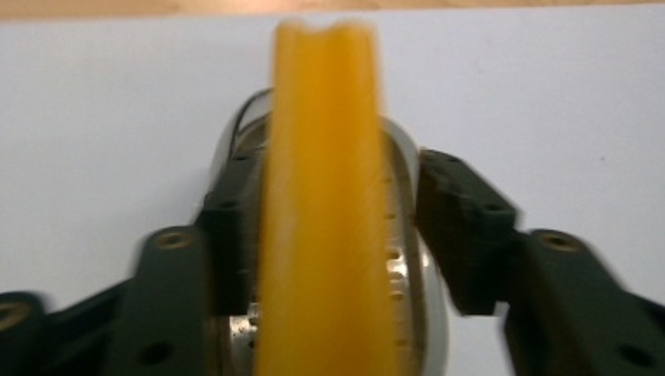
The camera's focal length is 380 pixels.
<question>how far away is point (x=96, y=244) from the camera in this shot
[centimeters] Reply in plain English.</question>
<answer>I'd say 15.8 cm.</answer>
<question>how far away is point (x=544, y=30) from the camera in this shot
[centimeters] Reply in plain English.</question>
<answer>I'd say 29.4 cm.</answer>
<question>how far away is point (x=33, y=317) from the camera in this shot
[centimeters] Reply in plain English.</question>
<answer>I'd say 5.6 cm.</answer>
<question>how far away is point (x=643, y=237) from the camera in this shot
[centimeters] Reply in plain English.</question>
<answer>I'd say 24.5 cm.</answer>
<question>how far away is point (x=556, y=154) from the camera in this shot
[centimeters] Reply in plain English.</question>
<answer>I'd say 25.2 cm.</answer>
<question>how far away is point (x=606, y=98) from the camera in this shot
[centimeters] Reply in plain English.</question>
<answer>I'd say 28.5 cm.</answer>
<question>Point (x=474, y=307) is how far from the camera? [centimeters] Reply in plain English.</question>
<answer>Approximately 8.3 cm.</answer>
